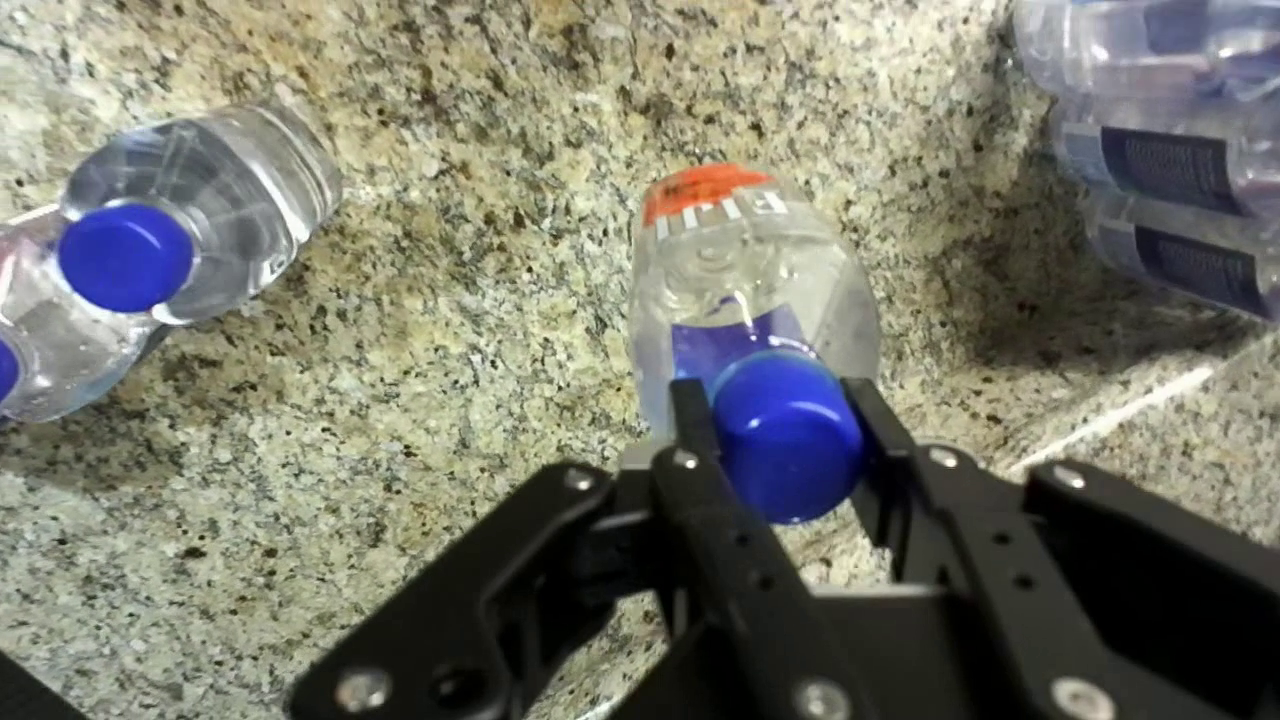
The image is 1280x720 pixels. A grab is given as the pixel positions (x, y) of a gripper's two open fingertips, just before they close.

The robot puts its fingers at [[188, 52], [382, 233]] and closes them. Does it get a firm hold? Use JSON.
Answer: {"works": false, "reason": "misses"}

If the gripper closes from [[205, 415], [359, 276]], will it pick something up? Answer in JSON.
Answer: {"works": false, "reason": "misses"}

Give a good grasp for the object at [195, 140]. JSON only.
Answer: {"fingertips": [[60, 161], [257, 336]]}

